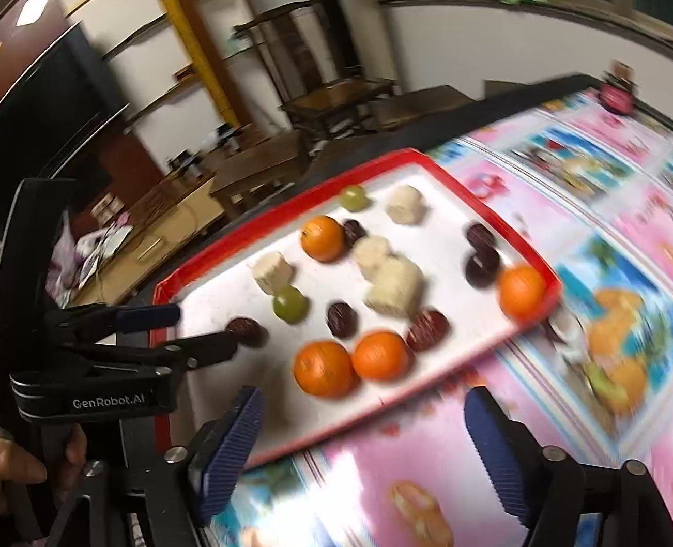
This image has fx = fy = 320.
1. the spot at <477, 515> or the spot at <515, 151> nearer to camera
Of the spot at <477, 515> and the spot at <515, 151>, nearest the camera position is the spot at <477, 515>.
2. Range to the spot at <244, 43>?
The z-distance from the camera to the spot at <244, 43> is 55.7 inches.
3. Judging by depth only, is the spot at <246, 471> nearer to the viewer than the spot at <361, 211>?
yep
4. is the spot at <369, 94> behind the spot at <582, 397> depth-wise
yep
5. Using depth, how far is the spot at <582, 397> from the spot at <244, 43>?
Measured point to point, the spot at <582, 397> and the spot at <244, 43> are 79.3 inches apart.
